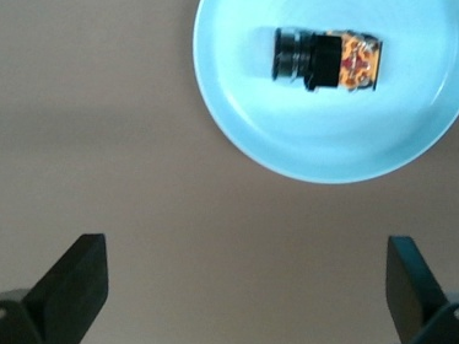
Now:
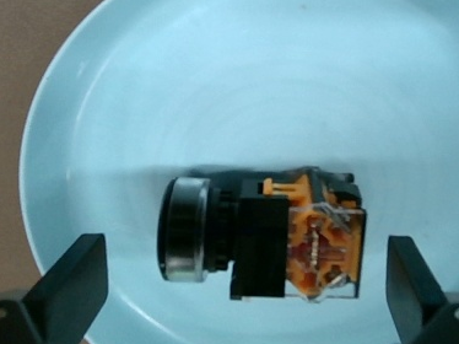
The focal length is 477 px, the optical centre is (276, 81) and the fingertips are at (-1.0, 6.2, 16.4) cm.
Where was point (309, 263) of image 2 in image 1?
[351, 70]
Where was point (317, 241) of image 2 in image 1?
[355, 58]
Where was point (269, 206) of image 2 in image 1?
[332, 39]
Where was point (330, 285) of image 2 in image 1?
[361, 82]
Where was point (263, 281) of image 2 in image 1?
[328, 77]
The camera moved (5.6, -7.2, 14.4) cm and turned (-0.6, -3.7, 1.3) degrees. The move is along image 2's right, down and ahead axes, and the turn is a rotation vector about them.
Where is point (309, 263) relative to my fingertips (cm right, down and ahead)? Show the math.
Match in image 1: (351, 70)
Lens distortion: small
Corrected for the turn = (351, 70) rotated by (0.6, 3.7, -1.3) degrees = (383, 63)
Shift in y = 63 - 263 = -200 px
Pixels from centre = 63 - 81 = -18 px
Depth = (focal length * move down - pixels from centre * move ahead) / shift = (477 * (-7.2) - (-18) * 14.4) / (-200) = (-3434.4 - (-259.2)) / (-200) = -3175.2 / (-200) = 15.9 cm
Right of the camera = (x - centre x) * depth / focal length = (309 - 276) * 15.9 / 477 = 1.1 cm
Down from the camera = (y - centre y) * depth / focal length = (263 - 81) * 15.9 / 477 = 6.1 cm
From the fingertips = (right, down, depth) - fingertips = (1.1, 6.1, 15.9) - (-1.0, 6.2, 16.4) = (2.1, -0.1, -0.5) cm
Between the fingers? maybe
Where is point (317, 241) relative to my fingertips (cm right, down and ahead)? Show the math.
Match in image 1: (355, 58)
Lens distortion: small
Corrected for the turn = (355, 58) rotated by (0.6, 3.7, -1.3) degrees = (386, 50)
Shift in y = 50 - 241 = -191 px
Pixels from centre = 50 - 81 = -31 px
Depth = (focal length * move down - pixels from centre * move ahead) / shift = (477 * (-7.2) - (-31) * 14.4) / (-191) = (-3434.4 - (-446.4)) / (-191) = -2988 / (-191) = 15.6 cm
Right of the camera = (x - centre x) * depth / focal length = (317 - 276) * 15.6 / 477 = 1.3 cm
Down from the camera = (y - centre y) * depth / focal length = (241 - 81) * 15.6 / 477 = 5.2 cm
From the fingertips = (right, down, depth) - fingertips = (1.3, 5.2, 15.6) - (-1.0, 6.2, 16.4) = (2.3, -1.0, -0.8) cm
Between the fingers? maybe
